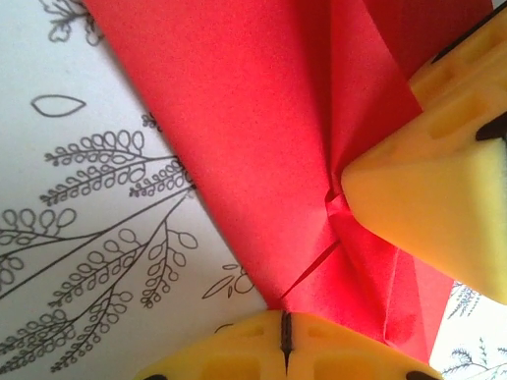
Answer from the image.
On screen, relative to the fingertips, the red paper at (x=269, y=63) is higher.
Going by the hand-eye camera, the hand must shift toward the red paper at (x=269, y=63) up.
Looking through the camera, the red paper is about 0.074 m away.
